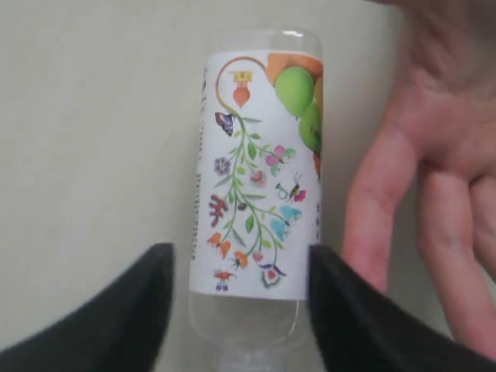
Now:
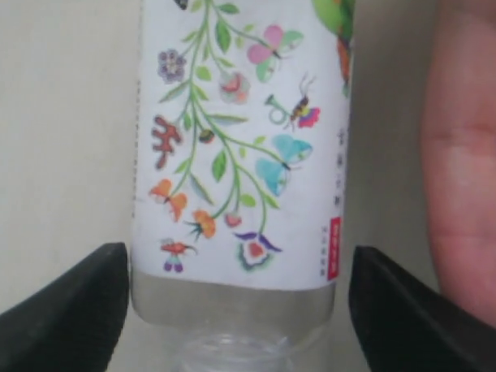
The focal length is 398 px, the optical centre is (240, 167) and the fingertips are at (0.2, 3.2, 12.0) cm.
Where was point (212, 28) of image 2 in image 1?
[246, 146]
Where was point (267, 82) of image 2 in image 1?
[276, 176]
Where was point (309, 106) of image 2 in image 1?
[299, 189]
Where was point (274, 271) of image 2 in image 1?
[283, 288]
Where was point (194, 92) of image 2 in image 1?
[235, 181]
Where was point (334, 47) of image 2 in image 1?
[312, 157]
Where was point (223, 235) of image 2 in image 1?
[252, 266]
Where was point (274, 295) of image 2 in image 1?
[282, 304]
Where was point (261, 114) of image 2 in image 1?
[273, 194]
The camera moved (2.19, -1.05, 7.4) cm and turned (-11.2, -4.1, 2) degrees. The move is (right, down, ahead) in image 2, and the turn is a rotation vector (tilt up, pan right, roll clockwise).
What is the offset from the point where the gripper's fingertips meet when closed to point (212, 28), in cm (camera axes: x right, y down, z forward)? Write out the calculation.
Same point in image 1: (246, 146)
Lens distortion: small
With the camera's turn undone = (246, 146) rotated by (11.2, 4.1, -2) degrees = (273, 65)
Disparity in x = 273 - 212 = 61 px
Pixels from centre = 273 - 240 = 33 px
Depth = (focal length * move right - pixels from centre * move ahead) / disparity = (398 * 2.19 - 33 * 7.4) / 61 = (871.62 - 244.2) / 61 = 627.42 / 61 = 10.3 cm
Right of the camera = (x - centre x) * depth / focal length = (212 - 240) * 10.3 / 398 = -0.7 cm
Down from the camera = (y - centre y) * depth / focal length = (28 - 167) * 10.3 / 398 = -3.6 cm
From the fingertips = (right, down, depth) - fingertips = (-0.7, -3.6, 10.3) - (0.2, 3.2, 12.0) = (-0.9, -6.8, -1.7) cm
Between the fingers? no
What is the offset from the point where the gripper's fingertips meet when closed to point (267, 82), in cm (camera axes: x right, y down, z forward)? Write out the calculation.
Same point in image 1: (276, 176)
Lens distortion: small
With the camera's turn undone = (276, 176) rotated by (11.2, 4.1, -2) degrees = (305, 95)
Disparity in x = 305 - 267 = 38 px
Pixels from centre = 305 - 240 = 65 px
Depth = (focal length * move right - pixels from centre * move ahead) / disparity = (398 * 2.19 - 65 * 7.4) / 38 = (871.62 - 481) / 38 = 390.62 / 38 = 10.3 cm
Right of the camera = (x - centre x) * depth / focal length = (267 - 240) * 10.3 / 398 = 0.7 cm
Down from the camera = (y - centre y) * depth / focal length = (82 - 167) * 10.3 / 398 = -2.2 cm
From the fingertips = (right, down, depth) - fingertips = (0.7, -2.2, 10.3) - (0.2, 3.2, 12.0) = (0.5, -5.4, -1.7) cm
Between the fingers? no
